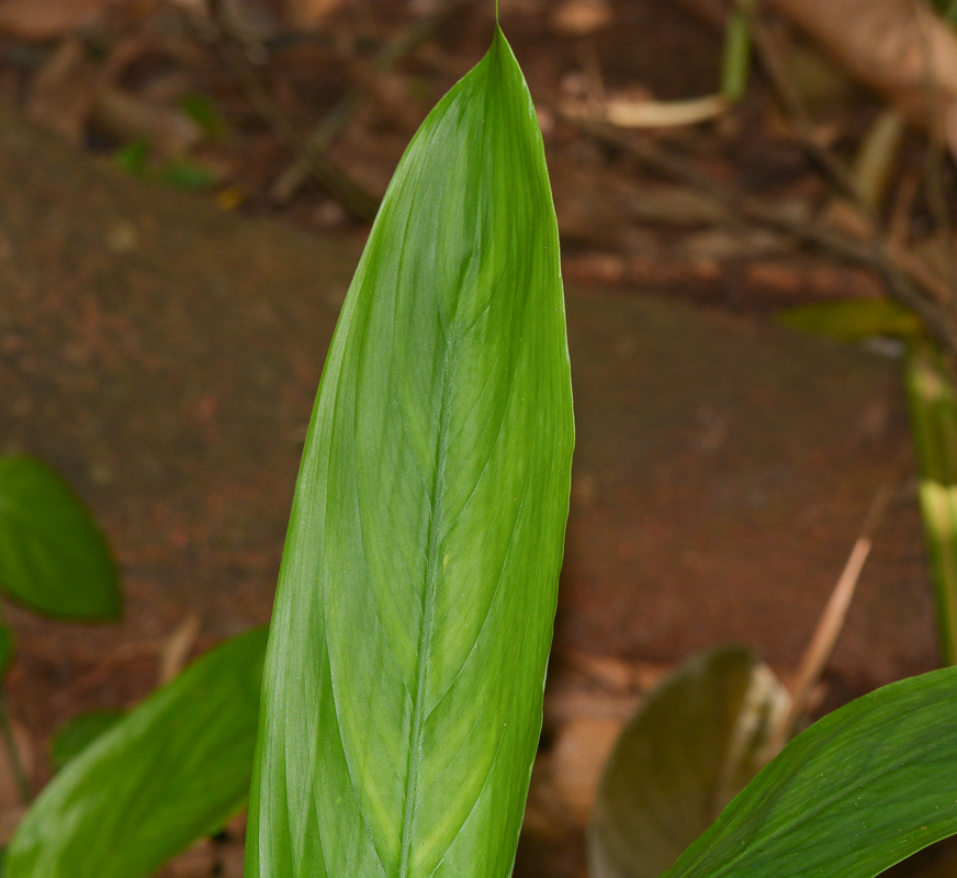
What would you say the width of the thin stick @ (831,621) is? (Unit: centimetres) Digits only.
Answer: 0.6
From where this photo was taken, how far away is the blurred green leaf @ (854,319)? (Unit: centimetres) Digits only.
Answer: 44.5
